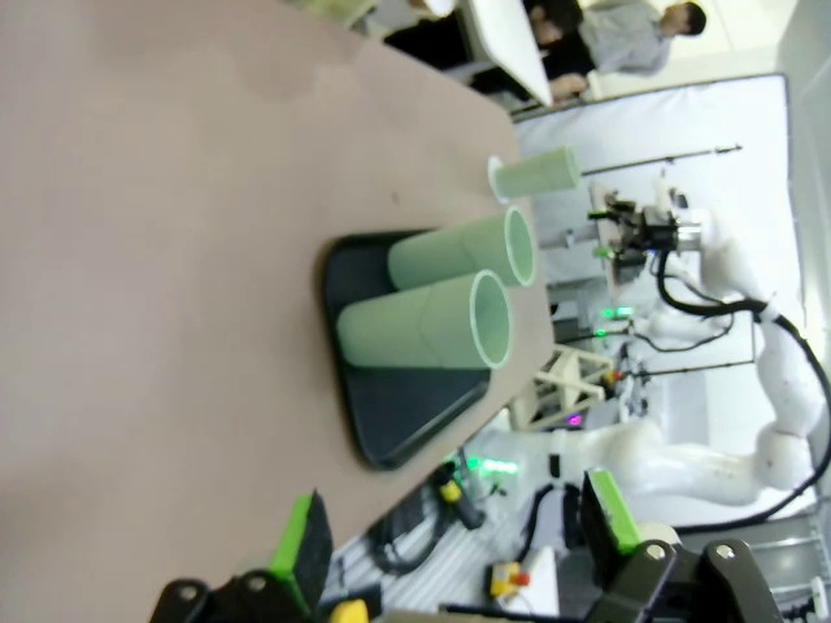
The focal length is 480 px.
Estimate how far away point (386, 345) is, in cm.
43.8
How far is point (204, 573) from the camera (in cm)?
30.9
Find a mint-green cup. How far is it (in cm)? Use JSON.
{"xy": [455, 323], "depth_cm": 38.8}
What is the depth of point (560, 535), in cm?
251.8
